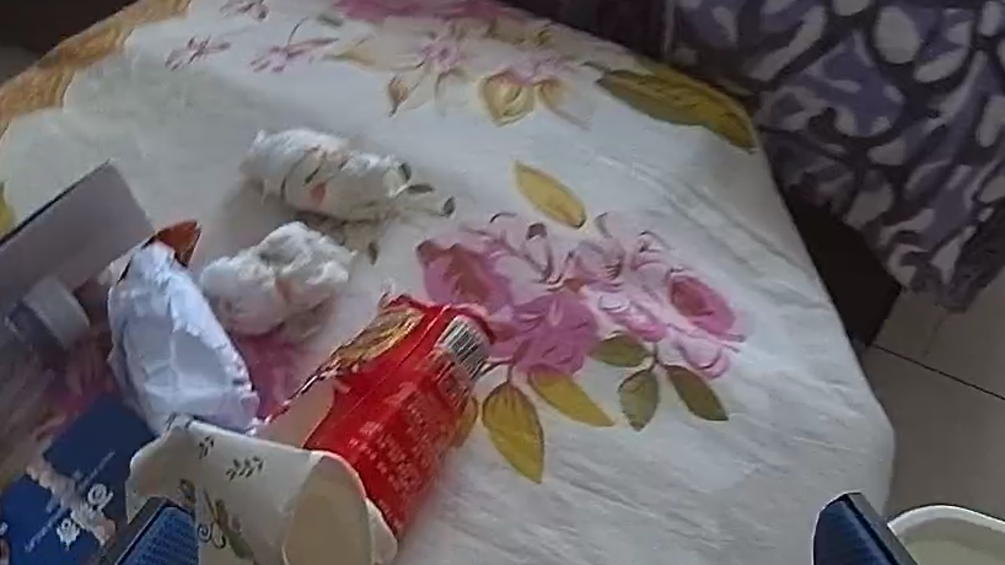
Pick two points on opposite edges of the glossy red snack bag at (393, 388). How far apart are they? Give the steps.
Real span ≈ 5.4 cm
Endpoints: (342, 345), (459, 443)
Apparent span = √((459 − 342)² + (443 − 345)²) = 153 px
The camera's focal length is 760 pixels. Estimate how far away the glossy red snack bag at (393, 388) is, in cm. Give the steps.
Depth = focal length × real span ÷ apparent span = 760 × 5.4 ÷ 153 = 26.8 cm
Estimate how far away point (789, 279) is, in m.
0.379
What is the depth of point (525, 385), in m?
0.304
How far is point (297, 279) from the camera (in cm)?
30.7
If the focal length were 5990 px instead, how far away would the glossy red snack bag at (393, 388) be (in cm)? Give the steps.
Depth = focal length × real span ÷ apparent span = 5990 × 5.4 ÷ 153 = 211.4 cm
